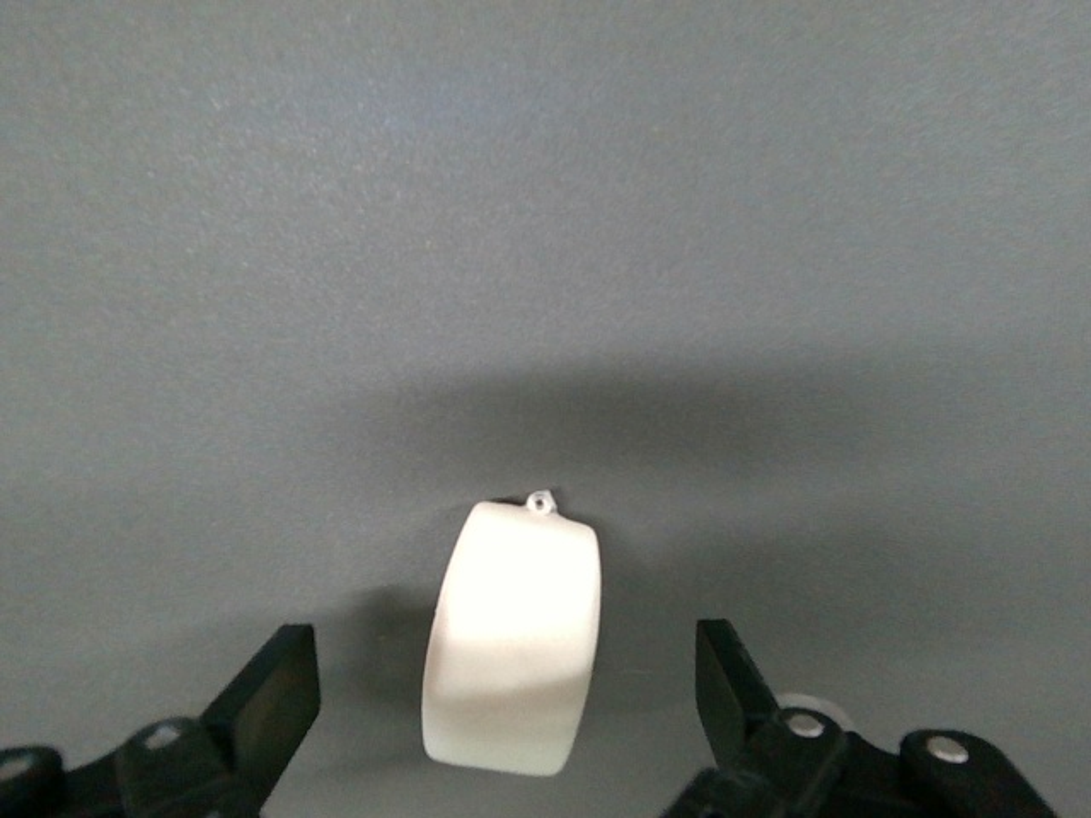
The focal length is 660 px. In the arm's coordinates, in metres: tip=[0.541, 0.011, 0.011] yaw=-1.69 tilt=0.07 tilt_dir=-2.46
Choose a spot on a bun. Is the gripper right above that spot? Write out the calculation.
Bun: pixel (515, 638)
Spot straight below the gripper: (509, 666)
Gap right in the image ≈ 0.002 m
Gap up in the image ≈ 0.015 m
Image right, in the arm's axes = (cos(yaw), sin(yaw)) = (cos(-1.69), sin(-1.69)) = (-0.119, -0.993)
Image up, in the arm's axes = (-sin(yaw), cos(yaw)) = (0.993, -0.119)
Move = gap right × image right + gap up × image up = 0.002 × (-0.119, -0.993) + 0.015 × (0.993, -0.119) = (0.015, -0.004) m
New position = tip + move = (0.541, 0.011) + (0.015, -0.004) = (0.556, 0.007) m
Length of the move = √(0.015² + (-0.004)²) = 0.016 m
Lined up (within 0.02 m)? 0.016 < 0.02, so yes
